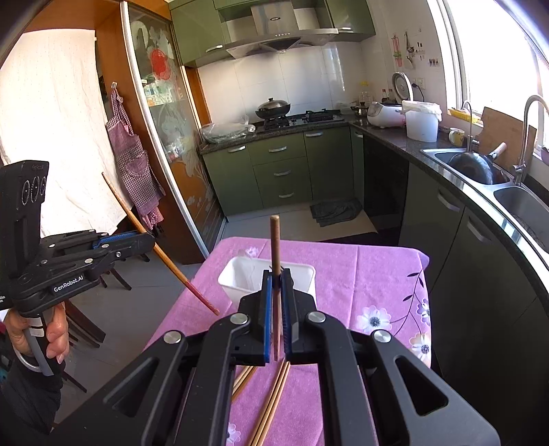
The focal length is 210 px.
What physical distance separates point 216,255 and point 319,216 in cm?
140.5

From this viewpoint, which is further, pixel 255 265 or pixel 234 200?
pixel 234 200

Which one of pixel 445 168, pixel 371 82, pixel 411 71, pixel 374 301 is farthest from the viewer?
pixel 371 82

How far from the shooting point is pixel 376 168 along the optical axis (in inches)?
48.31

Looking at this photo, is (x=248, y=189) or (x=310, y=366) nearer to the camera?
(x=310, y=366)

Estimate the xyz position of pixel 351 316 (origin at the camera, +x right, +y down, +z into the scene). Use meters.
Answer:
(0.156, 0.179, 0.371)

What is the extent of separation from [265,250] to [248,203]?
144.4 centimetres

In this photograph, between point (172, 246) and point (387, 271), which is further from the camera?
point (172, 246)

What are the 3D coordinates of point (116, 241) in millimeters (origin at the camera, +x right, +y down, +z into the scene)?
(-136, 13, 146)

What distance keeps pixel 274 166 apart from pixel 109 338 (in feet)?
6.751

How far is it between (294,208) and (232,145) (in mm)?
829

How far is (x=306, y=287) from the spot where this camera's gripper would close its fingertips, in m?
0.168

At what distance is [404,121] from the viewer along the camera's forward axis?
107.3cm

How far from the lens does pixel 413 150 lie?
78.7 centimetres

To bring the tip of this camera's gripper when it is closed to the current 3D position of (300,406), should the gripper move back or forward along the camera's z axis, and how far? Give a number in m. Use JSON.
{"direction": "forward", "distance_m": 0.123}

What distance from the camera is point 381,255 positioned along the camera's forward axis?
47.5 cm

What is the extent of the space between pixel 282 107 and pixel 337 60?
2.905 ft

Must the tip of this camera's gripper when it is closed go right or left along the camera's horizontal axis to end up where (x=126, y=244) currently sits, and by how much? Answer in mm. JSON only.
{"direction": "left", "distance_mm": 129}

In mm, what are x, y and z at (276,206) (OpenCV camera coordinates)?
(31, -188, 2009)

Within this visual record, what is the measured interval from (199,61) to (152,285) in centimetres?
206.9

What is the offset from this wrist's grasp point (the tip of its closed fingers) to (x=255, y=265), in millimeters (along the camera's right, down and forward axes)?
(-29, 26, 212)

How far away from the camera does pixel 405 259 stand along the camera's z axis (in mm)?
444

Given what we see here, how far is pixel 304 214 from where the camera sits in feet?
6.433

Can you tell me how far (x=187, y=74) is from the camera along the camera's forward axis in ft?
4.792

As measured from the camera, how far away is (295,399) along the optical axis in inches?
10.38

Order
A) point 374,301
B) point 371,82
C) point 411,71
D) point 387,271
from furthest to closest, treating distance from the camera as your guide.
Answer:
point 371,82, point 411,71, point 387,271, point 374,301

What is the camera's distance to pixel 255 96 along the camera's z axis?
1.846 meters
